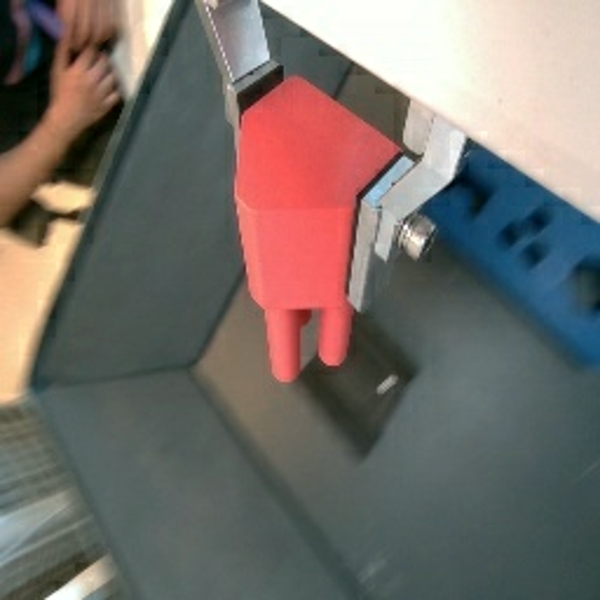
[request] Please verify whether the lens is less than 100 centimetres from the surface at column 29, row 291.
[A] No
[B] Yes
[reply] [A] No
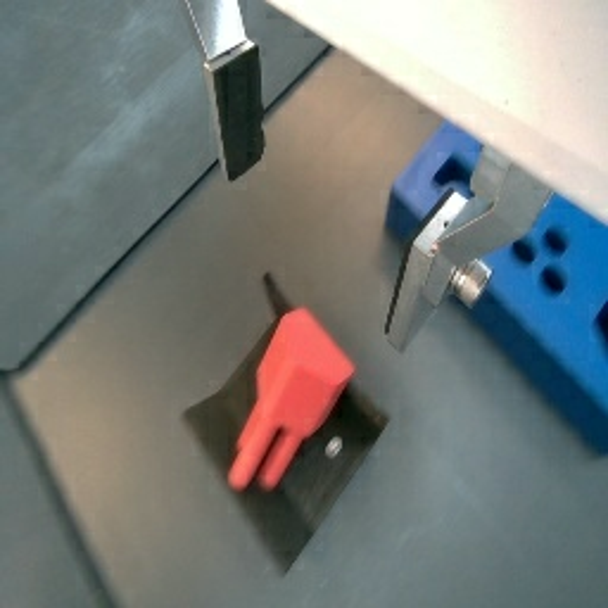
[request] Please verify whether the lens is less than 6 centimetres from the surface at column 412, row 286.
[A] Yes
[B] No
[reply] [B] No
